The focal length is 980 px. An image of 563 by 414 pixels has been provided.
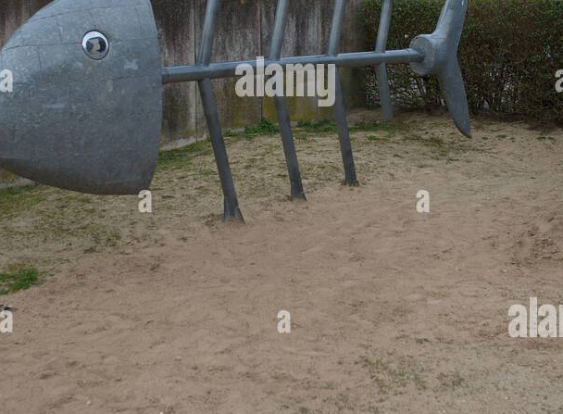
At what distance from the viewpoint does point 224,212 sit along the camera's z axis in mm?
8778

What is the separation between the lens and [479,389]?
5262 mm

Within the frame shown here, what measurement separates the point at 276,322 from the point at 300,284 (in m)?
0.82

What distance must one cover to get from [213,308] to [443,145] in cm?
725

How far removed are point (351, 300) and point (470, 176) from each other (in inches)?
189

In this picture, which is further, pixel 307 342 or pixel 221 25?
pixel 221 25

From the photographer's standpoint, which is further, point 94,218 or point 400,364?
point 94,218

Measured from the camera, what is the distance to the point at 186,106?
1295 cm

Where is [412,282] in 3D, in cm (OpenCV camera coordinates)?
(95, 54, 713)

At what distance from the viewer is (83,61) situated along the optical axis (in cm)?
628

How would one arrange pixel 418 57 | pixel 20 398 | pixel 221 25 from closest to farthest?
pixel 20 398 → pixel 418 57 → pixel 221 25

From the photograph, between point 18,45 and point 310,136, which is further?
point 310,136

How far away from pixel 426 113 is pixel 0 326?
34.4ft

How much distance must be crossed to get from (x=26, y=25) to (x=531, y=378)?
151 inches

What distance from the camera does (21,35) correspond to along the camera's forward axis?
6.35 meters

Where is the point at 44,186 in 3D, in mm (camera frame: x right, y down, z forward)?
(-2601, -228, 10802)

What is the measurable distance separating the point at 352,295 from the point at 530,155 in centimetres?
636

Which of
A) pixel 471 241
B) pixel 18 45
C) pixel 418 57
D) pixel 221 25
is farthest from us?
pixel 221 25

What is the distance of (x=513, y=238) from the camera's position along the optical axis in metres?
8.21

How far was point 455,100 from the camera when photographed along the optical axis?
990cm

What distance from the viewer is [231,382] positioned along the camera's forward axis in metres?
5.38

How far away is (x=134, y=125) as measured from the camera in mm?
6543

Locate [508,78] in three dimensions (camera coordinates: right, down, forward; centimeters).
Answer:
(352, -199, 1504)
